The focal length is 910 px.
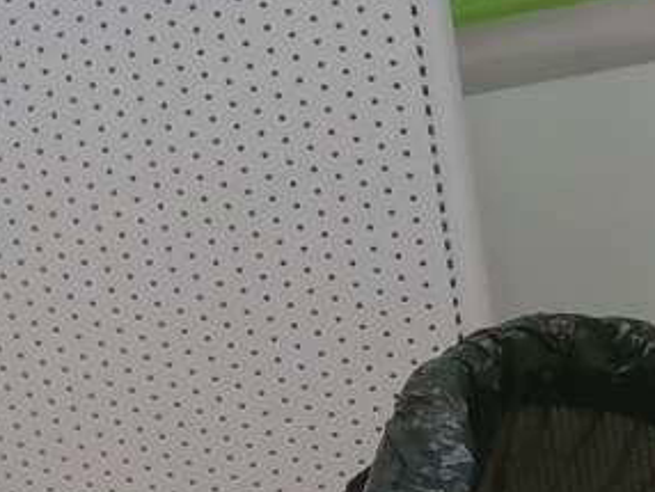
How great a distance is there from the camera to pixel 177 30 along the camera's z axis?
677mm

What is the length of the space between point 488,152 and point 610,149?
0.498 ft

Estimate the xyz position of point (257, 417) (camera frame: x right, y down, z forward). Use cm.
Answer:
(-5.4, 13.4, 69.2)

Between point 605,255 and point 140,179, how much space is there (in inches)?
27.33

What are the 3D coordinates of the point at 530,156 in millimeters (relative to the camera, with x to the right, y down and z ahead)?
(258, -111, 1171)

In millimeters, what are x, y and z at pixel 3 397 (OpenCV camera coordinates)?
(-262, 123, 718)

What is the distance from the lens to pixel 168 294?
693 mm

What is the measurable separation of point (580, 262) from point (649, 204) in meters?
0.110

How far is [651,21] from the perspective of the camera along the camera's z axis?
1.139 m

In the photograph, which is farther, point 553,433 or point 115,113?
point 115,113

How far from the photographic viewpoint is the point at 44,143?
0.696 meters

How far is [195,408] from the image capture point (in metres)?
0.698

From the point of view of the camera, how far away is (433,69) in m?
0.661

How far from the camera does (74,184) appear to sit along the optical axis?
69.6 cm

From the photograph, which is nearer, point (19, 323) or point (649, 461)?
point (649, 461)

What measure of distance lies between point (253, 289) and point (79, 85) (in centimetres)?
20.0

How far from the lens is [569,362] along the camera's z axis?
0.269 m

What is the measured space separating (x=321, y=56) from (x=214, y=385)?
0.850 feet

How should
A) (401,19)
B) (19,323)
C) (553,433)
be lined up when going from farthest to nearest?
(19,323), (401,19), (553,433)

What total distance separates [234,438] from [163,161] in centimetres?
21.9

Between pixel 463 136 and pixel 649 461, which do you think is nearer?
pixel 649 461

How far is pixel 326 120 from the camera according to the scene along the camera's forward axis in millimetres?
668

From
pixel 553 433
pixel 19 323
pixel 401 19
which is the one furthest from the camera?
pixel 19 323
